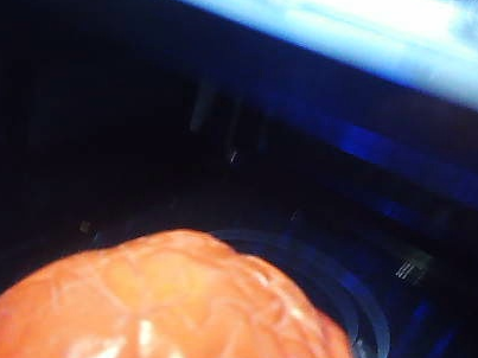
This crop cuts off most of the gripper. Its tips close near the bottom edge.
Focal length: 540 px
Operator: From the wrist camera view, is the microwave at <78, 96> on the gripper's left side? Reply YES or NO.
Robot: YES
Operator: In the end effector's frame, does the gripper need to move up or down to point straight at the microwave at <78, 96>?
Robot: down
